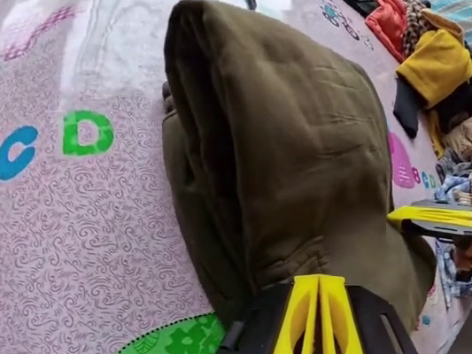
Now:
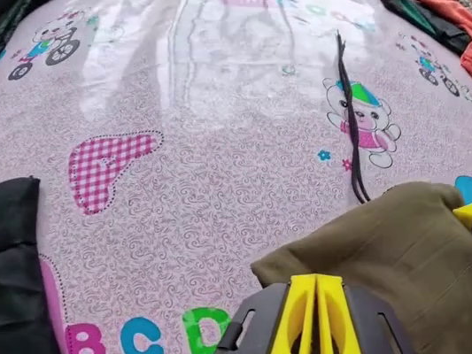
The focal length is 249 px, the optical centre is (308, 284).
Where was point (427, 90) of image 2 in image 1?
[327, 30]
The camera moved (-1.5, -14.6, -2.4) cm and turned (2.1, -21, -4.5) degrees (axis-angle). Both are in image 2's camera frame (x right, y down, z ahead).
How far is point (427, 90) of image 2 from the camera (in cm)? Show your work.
In image 1: (327, 30)
Lens distortion: too large to triangulate
Depth by eye ≈ 34.0 cm
